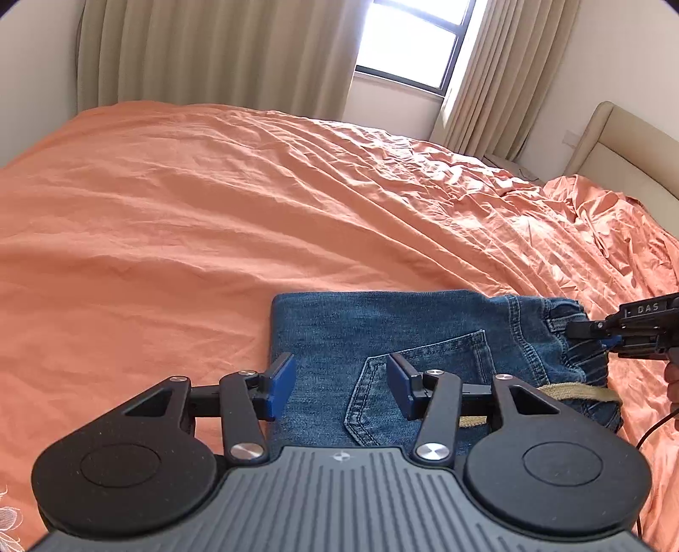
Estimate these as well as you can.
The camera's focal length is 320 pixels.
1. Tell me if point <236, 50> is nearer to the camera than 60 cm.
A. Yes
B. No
B
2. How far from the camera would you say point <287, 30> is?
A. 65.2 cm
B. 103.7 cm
B
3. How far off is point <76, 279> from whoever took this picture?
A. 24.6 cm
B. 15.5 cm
A
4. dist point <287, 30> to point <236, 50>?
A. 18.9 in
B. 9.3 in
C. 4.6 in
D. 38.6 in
B
